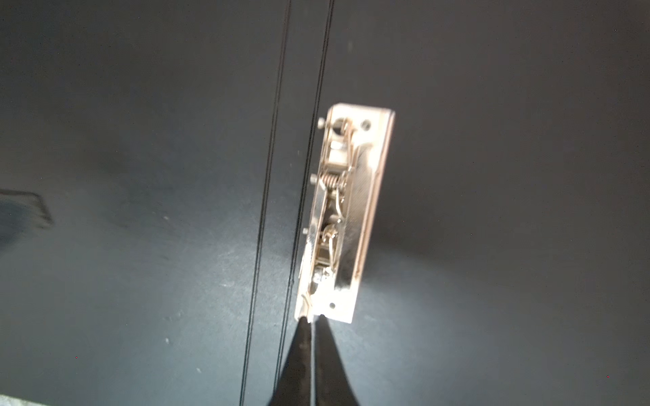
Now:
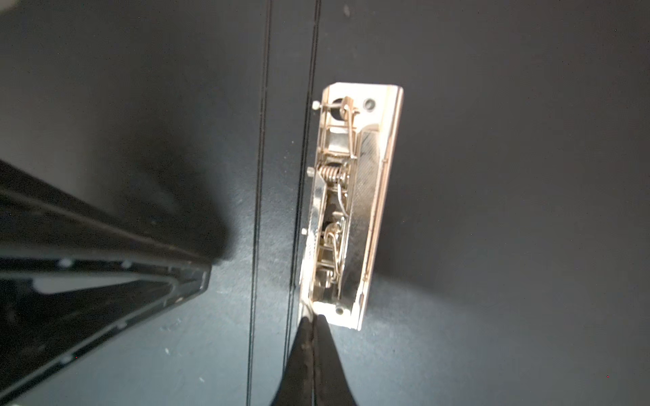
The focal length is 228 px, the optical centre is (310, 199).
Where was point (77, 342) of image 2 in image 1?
moved
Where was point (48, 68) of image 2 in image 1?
[76, 196]
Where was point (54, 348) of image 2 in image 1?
moved
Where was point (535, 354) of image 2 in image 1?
out of view
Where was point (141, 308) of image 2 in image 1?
moved
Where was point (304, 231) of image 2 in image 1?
moved
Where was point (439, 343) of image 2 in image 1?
out of view
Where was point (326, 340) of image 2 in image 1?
on the gripper
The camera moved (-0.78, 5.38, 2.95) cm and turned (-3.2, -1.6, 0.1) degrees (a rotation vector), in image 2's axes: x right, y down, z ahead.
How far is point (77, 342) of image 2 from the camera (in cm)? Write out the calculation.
In image 1: it moved, so can't triangulate
Depth ≈ 7.6 cm
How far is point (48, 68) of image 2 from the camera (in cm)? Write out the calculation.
In image 1: (76, 196)
Lens distortion: small, but non-square pixels can throw off triangulation
Depth ≈ 11.7 cm
